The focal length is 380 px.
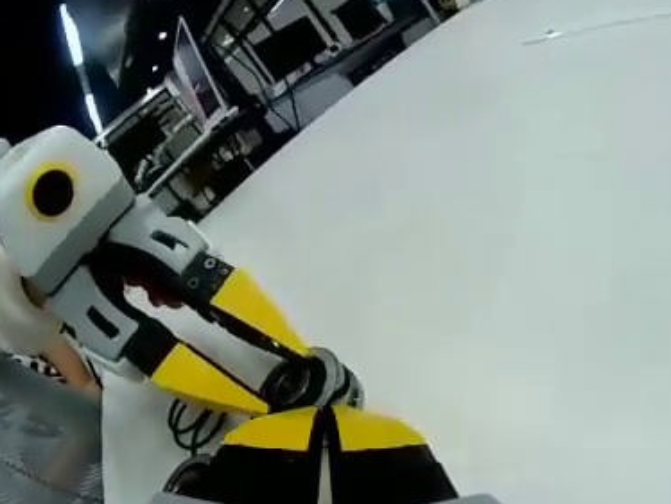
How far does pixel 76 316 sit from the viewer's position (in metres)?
0.149

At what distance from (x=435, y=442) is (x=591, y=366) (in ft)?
0.178

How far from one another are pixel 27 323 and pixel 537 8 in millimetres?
750

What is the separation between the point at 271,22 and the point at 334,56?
2.334 metres

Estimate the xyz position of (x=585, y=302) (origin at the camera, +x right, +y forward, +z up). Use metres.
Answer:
(0.086, 0.110, -0.018)

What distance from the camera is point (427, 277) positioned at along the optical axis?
17.5cm

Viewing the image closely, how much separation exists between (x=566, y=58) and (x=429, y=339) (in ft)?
0.954

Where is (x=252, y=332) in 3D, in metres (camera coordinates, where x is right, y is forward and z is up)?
(-0.034, 0.150, -0.033)

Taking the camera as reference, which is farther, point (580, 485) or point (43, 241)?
point (43, 241)

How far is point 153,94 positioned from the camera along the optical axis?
4.531m

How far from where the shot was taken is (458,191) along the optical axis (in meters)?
0.215

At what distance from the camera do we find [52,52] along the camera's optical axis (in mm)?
2487

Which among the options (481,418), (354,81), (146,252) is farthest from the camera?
(354,81)

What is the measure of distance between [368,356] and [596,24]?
0.403 meters

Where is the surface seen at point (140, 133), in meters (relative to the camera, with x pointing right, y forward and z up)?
(-1.924, 3.279, 1.161)

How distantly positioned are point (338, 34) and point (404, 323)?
13.709 ft

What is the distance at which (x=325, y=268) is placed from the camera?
0.789ft

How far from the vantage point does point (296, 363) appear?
0.146 meters

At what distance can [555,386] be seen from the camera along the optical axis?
9.6 cm

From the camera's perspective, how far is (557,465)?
0.078 m

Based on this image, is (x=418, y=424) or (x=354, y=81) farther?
(x=354, y=81)

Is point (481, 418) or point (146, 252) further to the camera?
point (146, 252)

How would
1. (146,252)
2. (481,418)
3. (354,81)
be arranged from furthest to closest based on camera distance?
(354,81)
(146,252)
(481,418)
